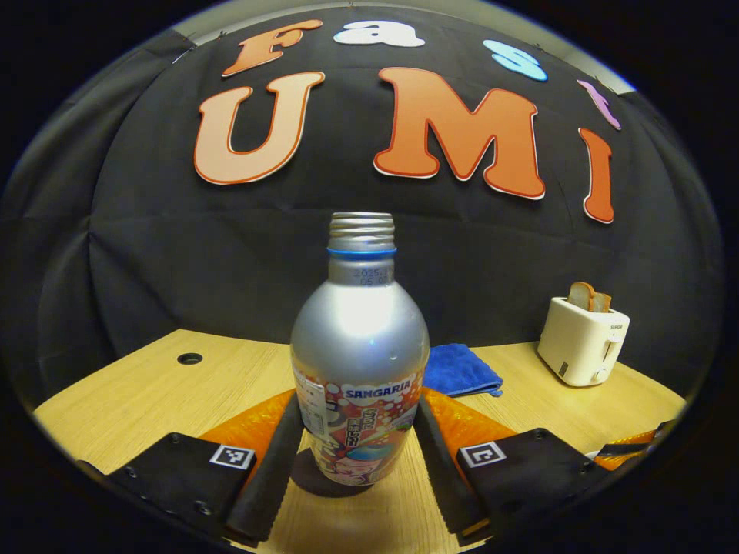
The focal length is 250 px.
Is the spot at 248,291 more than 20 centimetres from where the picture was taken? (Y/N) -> Y
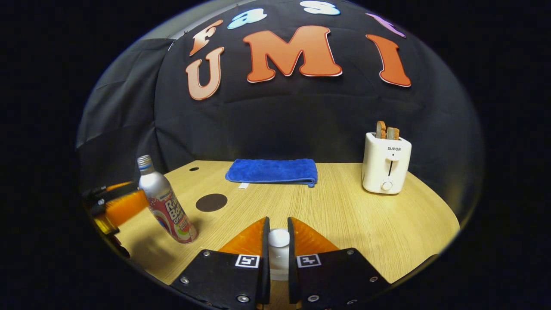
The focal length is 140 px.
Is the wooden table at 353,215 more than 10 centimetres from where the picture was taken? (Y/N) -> Y
